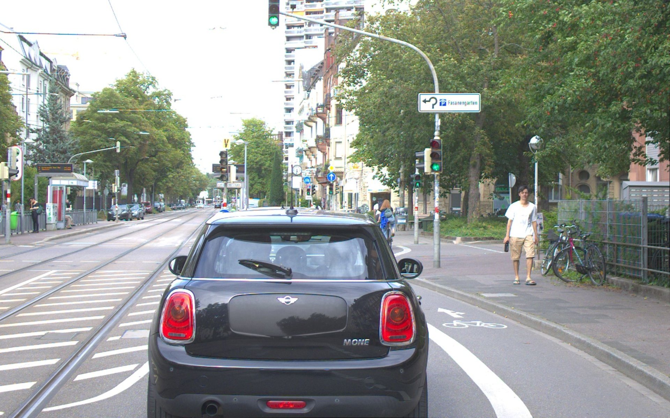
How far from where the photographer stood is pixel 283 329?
21.9ft

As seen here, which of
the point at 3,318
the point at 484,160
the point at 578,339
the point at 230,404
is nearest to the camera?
the point at 230,404

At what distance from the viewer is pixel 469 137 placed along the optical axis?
166 ft

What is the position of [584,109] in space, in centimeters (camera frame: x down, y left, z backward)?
(-129, -345, -1635)

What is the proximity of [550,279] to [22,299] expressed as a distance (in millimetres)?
9988

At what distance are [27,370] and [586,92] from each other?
8.00 m

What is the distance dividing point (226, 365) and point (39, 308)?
37.6 feet

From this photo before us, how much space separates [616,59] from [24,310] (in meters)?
8.96

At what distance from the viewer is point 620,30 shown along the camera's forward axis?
577 inches

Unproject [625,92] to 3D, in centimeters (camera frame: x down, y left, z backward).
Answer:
(-149, -392, -1599)

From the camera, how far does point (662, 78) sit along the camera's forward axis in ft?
47.8

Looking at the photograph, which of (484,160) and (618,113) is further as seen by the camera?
(484,160)

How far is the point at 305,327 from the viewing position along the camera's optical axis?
22.0ft

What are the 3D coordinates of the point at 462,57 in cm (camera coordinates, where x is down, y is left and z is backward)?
(-591, -521, -4821)

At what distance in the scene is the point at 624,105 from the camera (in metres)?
16.0

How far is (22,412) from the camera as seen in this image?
8.85 meters

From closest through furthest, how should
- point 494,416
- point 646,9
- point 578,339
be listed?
point 494,416 → point 578,339 → point 646,9

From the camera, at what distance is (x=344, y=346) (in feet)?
22.0

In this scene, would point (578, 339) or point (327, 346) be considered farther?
point (578, 339)

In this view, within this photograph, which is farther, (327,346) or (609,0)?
(609,0)

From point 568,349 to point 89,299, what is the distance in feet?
28.9

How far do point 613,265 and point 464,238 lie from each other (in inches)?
1026

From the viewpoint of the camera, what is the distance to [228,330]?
265 inches
